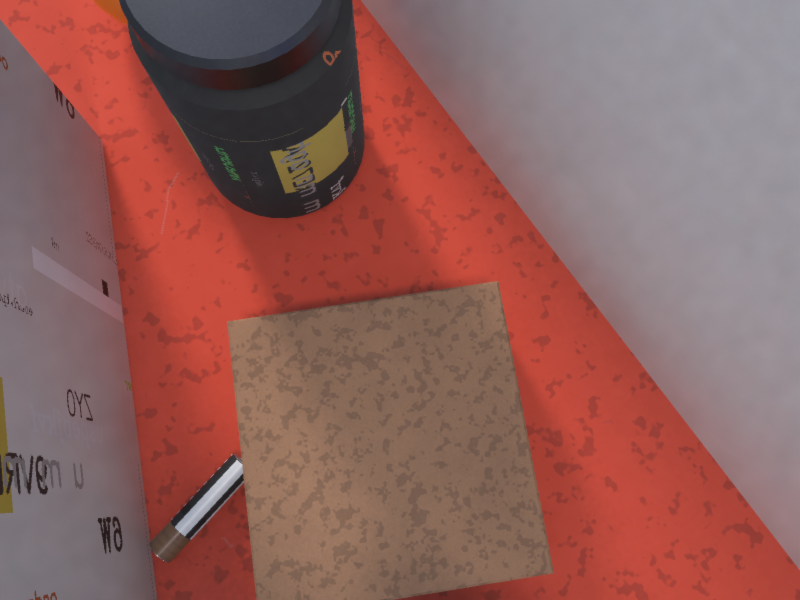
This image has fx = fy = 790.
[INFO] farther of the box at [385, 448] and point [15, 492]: the box at [385, 448]
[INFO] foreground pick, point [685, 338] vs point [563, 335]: point [685, 338]
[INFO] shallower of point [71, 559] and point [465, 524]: point [71, 559]
